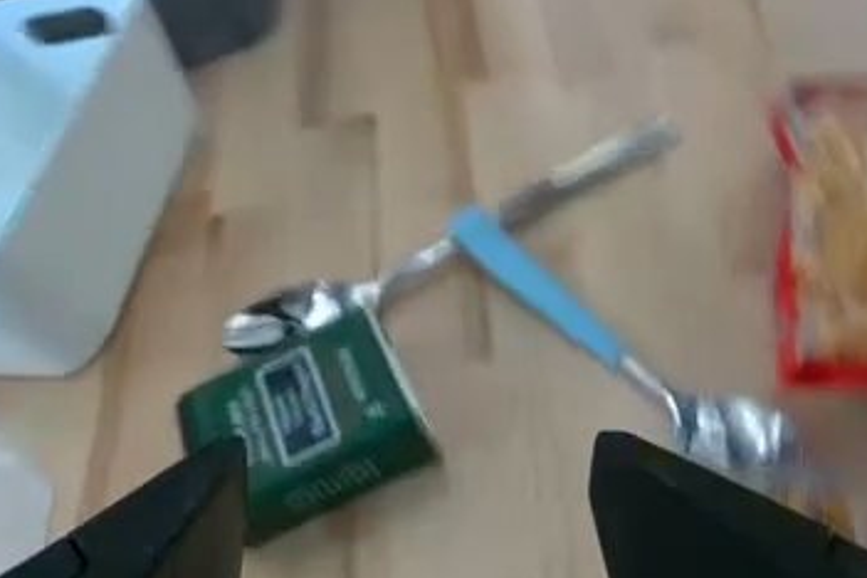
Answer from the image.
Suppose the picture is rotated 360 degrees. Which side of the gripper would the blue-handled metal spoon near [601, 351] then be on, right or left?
Right.
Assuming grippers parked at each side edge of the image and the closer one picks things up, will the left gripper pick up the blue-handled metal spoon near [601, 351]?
No.
